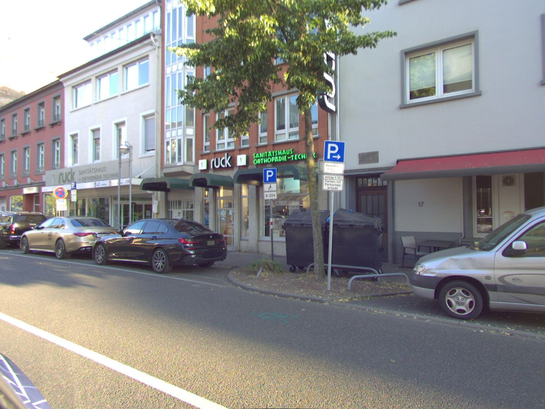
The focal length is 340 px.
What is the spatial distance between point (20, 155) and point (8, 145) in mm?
2497

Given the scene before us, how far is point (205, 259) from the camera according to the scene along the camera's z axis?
29.0ft

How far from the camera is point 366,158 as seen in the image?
10.5m

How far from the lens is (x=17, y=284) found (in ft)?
24.2

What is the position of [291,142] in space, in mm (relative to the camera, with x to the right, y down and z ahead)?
(668, -2131, 12104)

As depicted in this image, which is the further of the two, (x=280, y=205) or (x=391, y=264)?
(x=280, y=205)

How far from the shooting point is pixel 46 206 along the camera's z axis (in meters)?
23.7

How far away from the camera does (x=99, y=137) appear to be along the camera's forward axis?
19463 millimetres

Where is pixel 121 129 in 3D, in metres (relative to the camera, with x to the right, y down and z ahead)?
(-8.28, -3.99, 18.85)

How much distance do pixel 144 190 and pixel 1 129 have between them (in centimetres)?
2193

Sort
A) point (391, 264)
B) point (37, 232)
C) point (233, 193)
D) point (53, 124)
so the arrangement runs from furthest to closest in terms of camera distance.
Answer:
1. point (53, 124)
2. point (233, 193)
3. point (37, 232)
4. point (391, 264)

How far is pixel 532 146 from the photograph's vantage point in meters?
8.15

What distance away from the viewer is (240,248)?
13.3 meters

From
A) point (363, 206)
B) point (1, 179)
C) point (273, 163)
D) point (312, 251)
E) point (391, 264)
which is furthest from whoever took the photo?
point (1, 179)

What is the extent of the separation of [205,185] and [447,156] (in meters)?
8.69

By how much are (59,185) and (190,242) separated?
1459 cm

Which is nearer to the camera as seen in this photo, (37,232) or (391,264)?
(391,264)

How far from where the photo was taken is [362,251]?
653 cm

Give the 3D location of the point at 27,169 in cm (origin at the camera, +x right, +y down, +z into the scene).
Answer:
(-1806, -249, 2556)

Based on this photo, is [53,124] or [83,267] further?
[53,124]

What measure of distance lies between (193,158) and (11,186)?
2021 cm

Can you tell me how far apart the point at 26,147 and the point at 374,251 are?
1067 inches

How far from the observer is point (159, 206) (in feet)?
52.8
